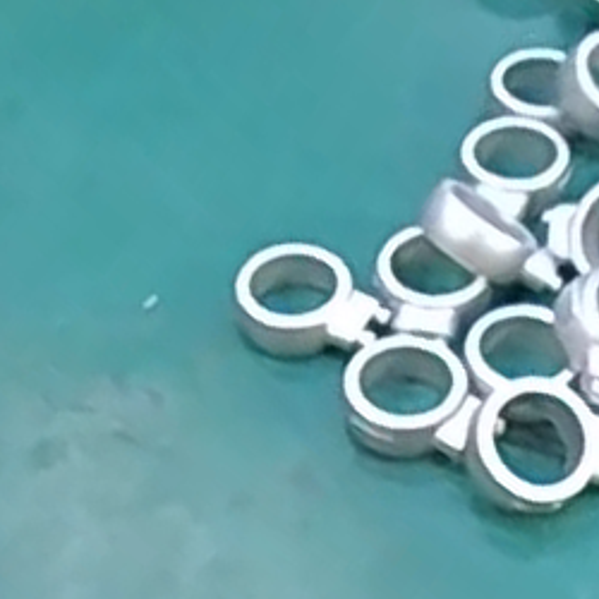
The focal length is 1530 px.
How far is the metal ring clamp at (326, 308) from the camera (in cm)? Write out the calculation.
Endpoints: (235, 312), (389, 312)
Physical size: about 3.4 cm
Apparent size = 389 - 235 = 154 px
Distance = focal length * physical size / apparent size = 1530 * 3.4 / 154 = 33.8 cm
